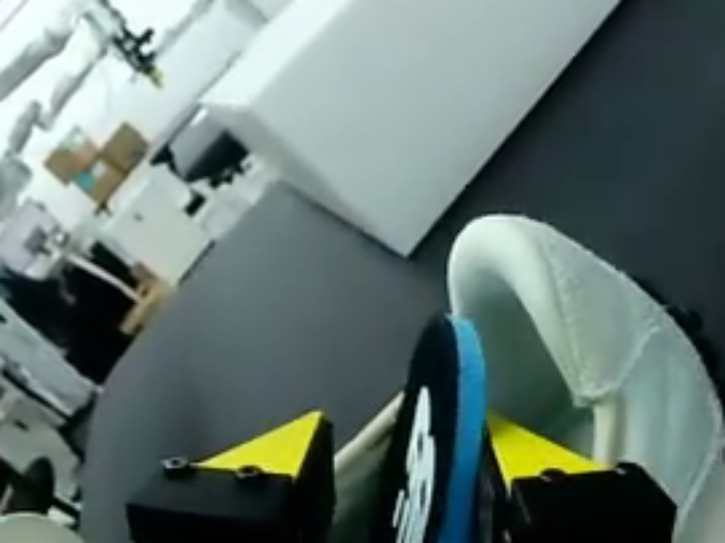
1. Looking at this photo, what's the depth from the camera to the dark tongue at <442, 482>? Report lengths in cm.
The dark tongue at <442, 482> sits about 9.4 cm away.
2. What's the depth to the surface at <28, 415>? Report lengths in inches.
Approximately 88.6 in.
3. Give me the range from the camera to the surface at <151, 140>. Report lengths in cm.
Roughly 414.6 cm.
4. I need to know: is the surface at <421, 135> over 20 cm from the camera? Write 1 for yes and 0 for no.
1
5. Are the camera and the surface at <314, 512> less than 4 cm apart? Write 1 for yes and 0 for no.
0
